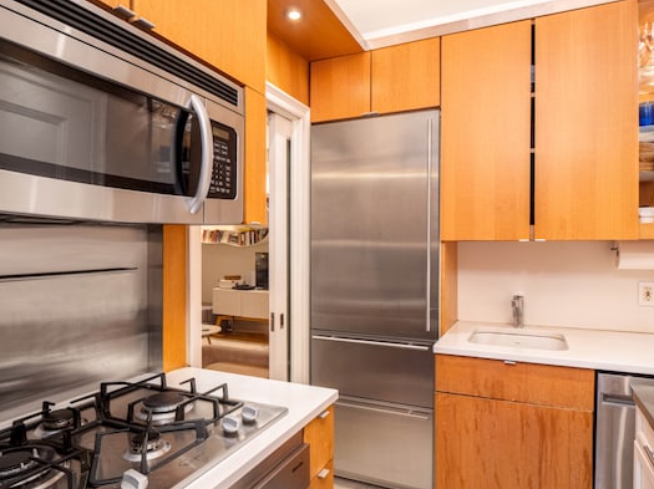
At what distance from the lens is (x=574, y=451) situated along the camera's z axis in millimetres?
1736

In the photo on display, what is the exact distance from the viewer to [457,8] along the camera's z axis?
89.5 inches

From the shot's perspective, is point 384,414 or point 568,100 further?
point 384,414

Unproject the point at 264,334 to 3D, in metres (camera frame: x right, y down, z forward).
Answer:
(-0.47, 0.69, 3.33)

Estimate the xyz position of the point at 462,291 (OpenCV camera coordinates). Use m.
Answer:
(0.82, 0.28, 2.55)

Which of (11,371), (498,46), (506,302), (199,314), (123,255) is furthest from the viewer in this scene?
(506,302)

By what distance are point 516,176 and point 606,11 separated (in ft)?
2.65

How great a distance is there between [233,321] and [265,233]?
90 centimetres

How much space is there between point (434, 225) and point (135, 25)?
160 cm

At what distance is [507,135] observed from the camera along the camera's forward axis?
2.06 meters

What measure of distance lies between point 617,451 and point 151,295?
1.88 meters

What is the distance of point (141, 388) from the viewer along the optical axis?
1.36 m

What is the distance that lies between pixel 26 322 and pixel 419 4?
2222 mm

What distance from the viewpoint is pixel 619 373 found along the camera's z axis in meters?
1.65

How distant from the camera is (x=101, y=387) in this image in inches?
49.0

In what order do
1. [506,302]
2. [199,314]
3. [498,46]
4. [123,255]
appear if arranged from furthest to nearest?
1. [506,302]
2. [498,46]
3. [199,314]
4. [123,255]

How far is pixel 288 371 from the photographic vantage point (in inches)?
96.9

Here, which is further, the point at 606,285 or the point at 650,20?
the point at 606,285

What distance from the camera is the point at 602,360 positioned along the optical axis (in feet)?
5.55

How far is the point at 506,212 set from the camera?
2.07m

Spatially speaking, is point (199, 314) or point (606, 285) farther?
point (606, 285)

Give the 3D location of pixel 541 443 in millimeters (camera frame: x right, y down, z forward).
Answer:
(914, 849, 1796)

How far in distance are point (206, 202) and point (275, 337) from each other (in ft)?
4.45
